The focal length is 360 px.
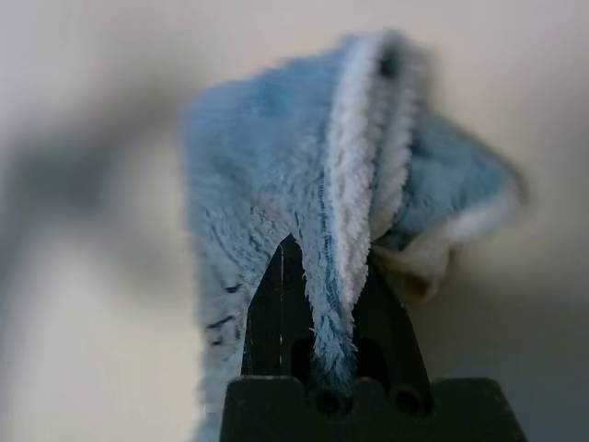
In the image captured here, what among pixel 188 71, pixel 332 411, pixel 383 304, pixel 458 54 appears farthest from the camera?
pixel 188 71

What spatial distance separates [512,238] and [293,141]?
7.4 cm

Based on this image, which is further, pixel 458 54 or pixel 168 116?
pixel 168 116

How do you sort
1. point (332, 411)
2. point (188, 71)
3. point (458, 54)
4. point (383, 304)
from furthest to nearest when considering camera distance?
point (188, 71) > point (458, 54) > point (383, 304) > point (332, 411)

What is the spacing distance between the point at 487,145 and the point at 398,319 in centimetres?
6.9

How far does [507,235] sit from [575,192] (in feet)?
0.070

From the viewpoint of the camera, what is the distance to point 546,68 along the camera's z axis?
0.111m

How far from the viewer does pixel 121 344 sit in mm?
186

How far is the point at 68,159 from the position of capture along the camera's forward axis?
0.222 metres

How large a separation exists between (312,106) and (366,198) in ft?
0.118

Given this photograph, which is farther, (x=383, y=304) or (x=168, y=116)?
(x=168, y=116)

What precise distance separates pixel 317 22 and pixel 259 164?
7.1 centimetres

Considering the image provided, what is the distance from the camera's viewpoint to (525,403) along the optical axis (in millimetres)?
108

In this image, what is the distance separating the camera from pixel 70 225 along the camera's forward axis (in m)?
0.215

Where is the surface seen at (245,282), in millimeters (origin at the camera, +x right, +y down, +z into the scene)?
(-16, 22, 131)

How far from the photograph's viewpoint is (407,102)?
0.109m

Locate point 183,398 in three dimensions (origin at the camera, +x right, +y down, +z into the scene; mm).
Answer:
(-48, 81, 164)

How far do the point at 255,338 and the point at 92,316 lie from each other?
15.8cm

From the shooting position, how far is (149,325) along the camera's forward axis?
7.01 inches

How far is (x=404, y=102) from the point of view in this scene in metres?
0.109

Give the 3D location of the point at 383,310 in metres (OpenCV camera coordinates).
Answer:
(0.022, 0.021, 0.085)

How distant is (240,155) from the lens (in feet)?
0.429

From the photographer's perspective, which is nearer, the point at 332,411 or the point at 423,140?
the point at 332,411
